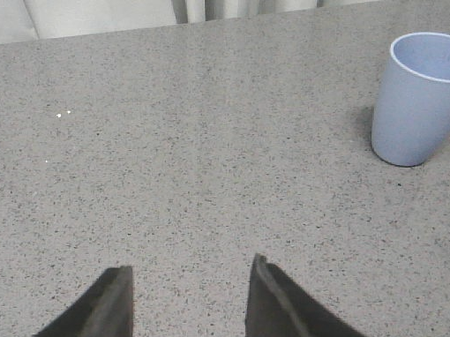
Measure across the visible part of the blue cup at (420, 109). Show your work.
True size ~ 12.1 cm
Opposite edges: (406, 166), (440, 33)
Size in the image = sqrt((440 - 406)**2 + (166 - 33)**2) = 137 px
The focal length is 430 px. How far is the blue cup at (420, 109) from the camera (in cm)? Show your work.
Distance from the camera = focal length * true size / size in the image = 430 * 12.1 / 137 = 38.0 cm
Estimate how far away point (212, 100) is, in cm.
50.7
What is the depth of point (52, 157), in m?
0.449
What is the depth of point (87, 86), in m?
0.534
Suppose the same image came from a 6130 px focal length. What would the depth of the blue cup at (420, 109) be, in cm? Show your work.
Distance from the camera = focal length * true size / size in the image = 6130 * 12.1 / 137 = 541.4 cm
